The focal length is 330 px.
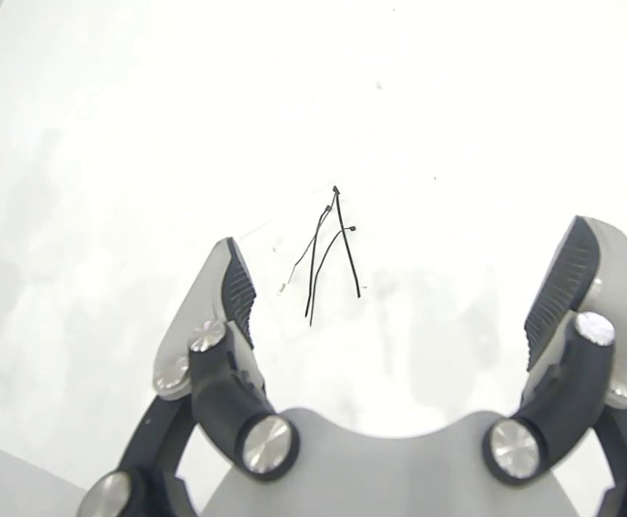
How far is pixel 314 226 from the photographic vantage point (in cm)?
29.9

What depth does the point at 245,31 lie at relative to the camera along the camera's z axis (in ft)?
1.127

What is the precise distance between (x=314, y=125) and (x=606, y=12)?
275 mm

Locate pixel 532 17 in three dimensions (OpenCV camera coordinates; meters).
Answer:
(0.190, -0.214, 0.224)

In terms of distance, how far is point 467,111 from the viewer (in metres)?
0.246

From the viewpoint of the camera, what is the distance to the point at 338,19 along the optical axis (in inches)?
11.82

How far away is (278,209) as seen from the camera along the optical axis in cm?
31.4

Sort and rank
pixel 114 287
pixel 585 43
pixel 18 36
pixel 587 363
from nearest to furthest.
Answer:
pixel 587 363
pixel 585 43
pixel 114 287
pixel 18 36

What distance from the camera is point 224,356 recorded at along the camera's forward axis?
0.088 metres

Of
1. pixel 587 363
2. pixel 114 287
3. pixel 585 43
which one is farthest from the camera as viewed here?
pixel 114 287

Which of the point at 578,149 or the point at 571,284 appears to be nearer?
the point at 571,284

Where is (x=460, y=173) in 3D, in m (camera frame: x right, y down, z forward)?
(0.123, -0.071, 0.247)

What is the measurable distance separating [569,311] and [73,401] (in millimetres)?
435

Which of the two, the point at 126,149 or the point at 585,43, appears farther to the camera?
the point at 126,149

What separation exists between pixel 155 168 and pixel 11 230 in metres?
0.180

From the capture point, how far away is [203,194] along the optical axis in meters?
0.349

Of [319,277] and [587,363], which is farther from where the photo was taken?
[319,277]

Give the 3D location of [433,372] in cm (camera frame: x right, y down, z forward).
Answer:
(9.6, 8.9, 25.2)

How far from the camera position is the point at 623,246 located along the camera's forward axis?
67 mm

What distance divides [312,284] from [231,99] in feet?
0.684

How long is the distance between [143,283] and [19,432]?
0.592 feet

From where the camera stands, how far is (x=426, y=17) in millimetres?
264
